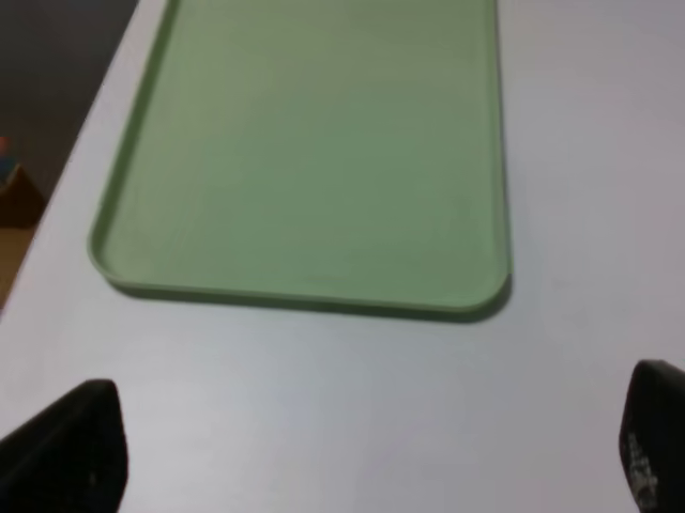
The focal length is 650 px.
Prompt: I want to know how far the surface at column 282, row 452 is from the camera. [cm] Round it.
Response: 35 cm.

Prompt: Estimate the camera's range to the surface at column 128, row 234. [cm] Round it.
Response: 42 cm.

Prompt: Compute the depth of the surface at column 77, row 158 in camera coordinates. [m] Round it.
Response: 0.46 m.

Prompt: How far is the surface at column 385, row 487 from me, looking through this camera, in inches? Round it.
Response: 13 in.

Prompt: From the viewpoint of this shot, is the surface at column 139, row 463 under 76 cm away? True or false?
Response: True.

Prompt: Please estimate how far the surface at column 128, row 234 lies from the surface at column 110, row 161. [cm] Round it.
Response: 7 cm.

